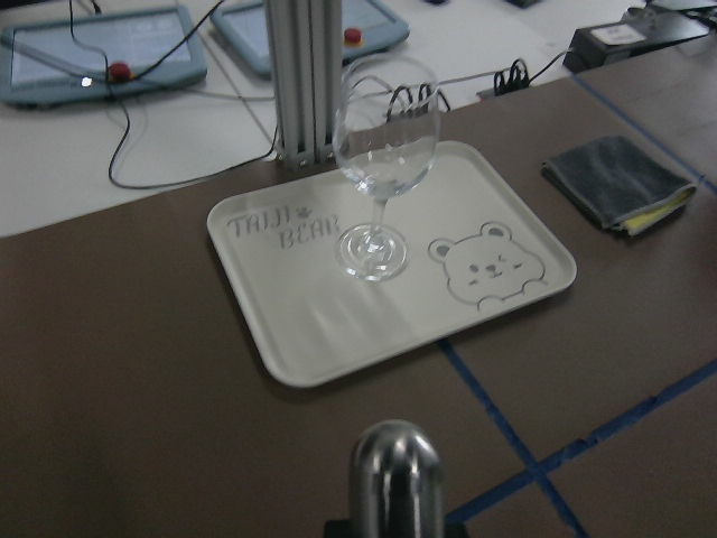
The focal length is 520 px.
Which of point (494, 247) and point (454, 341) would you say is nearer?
point (454, 341)

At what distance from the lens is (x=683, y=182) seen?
0.575m

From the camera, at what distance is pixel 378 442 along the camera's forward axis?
0.469ft

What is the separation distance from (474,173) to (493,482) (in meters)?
0.337

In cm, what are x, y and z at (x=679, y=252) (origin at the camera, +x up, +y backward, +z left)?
(2.0, -52.4, -32.3)

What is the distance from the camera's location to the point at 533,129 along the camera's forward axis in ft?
2.106

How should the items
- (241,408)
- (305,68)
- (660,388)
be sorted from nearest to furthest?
(241,408) → (660,388) → (305,68)

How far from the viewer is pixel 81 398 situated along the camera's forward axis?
14.90 inches

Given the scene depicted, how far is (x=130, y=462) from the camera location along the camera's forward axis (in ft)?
1.157

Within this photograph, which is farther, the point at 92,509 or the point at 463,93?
the point at 463,93

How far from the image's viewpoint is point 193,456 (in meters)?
0.359

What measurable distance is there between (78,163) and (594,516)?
672 mm

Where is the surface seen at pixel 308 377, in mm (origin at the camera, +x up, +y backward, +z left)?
(-82, -405, 39)

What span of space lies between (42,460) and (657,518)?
417 mm

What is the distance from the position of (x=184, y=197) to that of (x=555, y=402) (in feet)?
1.290

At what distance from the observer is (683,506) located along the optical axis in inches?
14.02

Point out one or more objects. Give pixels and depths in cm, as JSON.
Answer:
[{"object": "tray", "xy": [304, 337], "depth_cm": 42.7}]

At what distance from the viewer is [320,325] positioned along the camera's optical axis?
0.437 m
